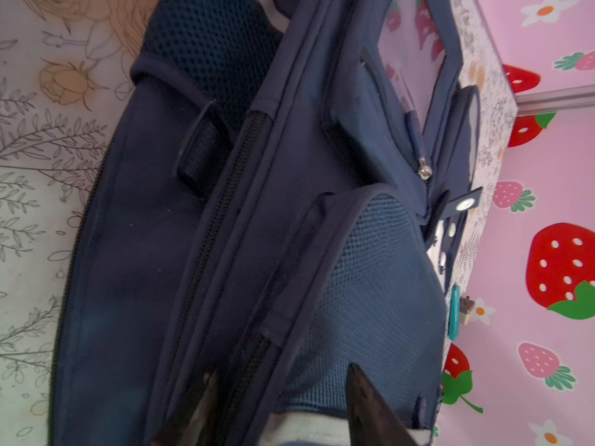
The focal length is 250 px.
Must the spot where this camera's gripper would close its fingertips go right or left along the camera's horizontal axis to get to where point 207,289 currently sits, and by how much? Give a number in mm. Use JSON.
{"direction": "left", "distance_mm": 25}

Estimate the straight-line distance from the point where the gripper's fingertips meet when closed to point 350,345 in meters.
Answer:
0.035

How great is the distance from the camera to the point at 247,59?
5.10 inches

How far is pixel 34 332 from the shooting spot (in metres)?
0.127

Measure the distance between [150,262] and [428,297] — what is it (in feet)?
0.598

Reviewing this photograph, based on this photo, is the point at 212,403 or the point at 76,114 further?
the point at 76,114

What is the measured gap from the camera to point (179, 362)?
0.263 feet

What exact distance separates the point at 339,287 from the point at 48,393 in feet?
0.596

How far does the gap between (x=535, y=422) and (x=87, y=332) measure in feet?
2.781

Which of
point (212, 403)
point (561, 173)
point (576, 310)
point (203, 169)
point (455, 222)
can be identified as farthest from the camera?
point (561, 173)

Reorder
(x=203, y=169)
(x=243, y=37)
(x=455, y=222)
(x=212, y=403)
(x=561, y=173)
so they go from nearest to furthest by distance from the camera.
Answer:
(x=212, y=403) < (x=203, y=169) < (x=243, y=37) < (x=455, y=222) < (x=561, y=173)

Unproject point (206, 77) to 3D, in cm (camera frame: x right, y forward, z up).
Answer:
(-4.3, 11.8, 6.4)

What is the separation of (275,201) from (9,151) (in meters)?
0.129

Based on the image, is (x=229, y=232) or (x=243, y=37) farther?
(x=243, y=37)

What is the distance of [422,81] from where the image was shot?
19.9 cm

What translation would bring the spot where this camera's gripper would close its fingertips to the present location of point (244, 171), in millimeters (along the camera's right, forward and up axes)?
(-15, 3, 73)

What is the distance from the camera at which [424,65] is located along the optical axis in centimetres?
19.9

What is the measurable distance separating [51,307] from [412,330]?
0.720 feet

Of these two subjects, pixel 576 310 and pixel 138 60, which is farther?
pixel 576 310

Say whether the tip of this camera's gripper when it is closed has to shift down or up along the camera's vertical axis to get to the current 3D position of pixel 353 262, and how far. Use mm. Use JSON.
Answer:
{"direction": "up", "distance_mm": 39}

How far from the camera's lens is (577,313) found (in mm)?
540

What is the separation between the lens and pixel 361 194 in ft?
0.333

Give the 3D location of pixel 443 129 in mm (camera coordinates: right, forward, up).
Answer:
(125, 226, 75)

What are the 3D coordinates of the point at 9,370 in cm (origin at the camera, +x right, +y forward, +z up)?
(-15.6, 12.2, -7.4)

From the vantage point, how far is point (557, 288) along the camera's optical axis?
565mm

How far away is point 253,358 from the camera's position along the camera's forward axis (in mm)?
76

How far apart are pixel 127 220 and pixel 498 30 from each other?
24.99 inches
